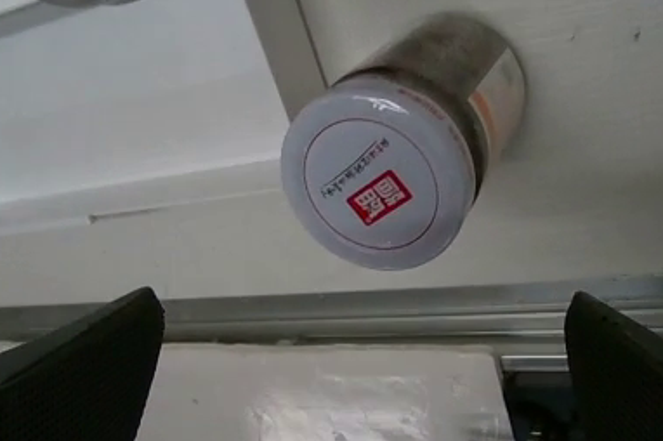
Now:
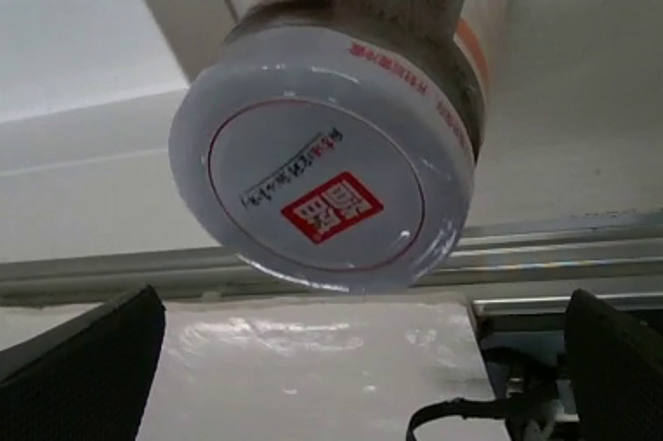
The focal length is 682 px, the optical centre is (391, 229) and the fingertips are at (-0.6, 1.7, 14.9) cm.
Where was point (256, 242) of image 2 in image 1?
[328, 225]
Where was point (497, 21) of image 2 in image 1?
[508, 103]
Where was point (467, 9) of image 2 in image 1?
[483, 87]
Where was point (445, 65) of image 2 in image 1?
[459, 110]
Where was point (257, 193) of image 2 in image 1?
[332, 186]
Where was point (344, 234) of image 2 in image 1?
[386, 218]
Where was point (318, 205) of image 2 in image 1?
[370, 195]
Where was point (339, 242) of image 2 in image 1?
[382, 224]
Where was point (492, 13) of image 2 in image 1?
[504, 98]
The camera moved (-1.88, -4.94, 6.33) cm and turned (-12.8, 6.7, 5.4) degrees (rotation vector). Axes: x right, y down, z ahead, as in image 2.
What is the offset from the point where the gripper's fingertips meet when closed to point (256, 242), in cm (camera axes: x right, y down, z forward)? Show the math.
Same point in image 1: (328, 225)
Lens distortion: small
With the camera's turn undone = (328, 225) rotated by (12.8, -6.7, -5.4) degrees = (236, 79)
Disparity in y = 79 - 242 = -163 px
Pixels from centre = 79 - 229 = -150 px
Depth = (focal length * move down - pixels from centre * move ahead) / disparity = (682 * (-4.94) - (-150) * 6.33) / (-163) = (-3369.08 - (-949.5)) / (-163) = -2419.58 / (-163) = 14.8 cm
Right of the camera = (x - centre x) * depth / focal length = (256 - 391) * 14.8 / 682 = -2.9 cm
Down from the camera = (y - centre y) * depth / focal length = (242 - 229) * 14.8 / 682 = 0.3 cm
Offset = (right, down, depth) - fingertips = (-2.9, 0.3, 14.8) - (-0.6, 1.7, 14.9) = (-2.3, -1.4, -0.1) cm
Between the fingers? maybe
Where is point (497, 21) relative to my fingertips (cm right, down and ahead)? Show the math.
Same point in image 1: (508, 103)
Lens distortion: small
With the camera's turn undone = (508, 103) rotated by (12.8, -6.7, -5.4) degrees = (412, -69)
Disparity in y = -69 - 21 = -90 px
Pixels from centre = -69 - 229 = -298 px
Depth = (focal length * move down - pixels from centre * move ahead) / disparity = (682 * (-4.94) - (-298) * 6.33) / (-90) = (-3369.08 - (-1886.34)) / (-90) = -1482.74 / (-90) = 16.5 cm
Right of the camera = (x - centre x) * depth / focal length = (497 - 391) * 16.5 / 682 = 2.6 cm
Down from the camera = (y - centre y) * depth / focal length = (21 - 229) * 16.5 / 682 = -5.0 cm
Offset = (right, down, depth) - fingertips = (2.6, -5.0, 16.5) - (-0.6, 1.7, 14.9) = (3.2, -6.7, 1.6) cm
Between the fingers? no
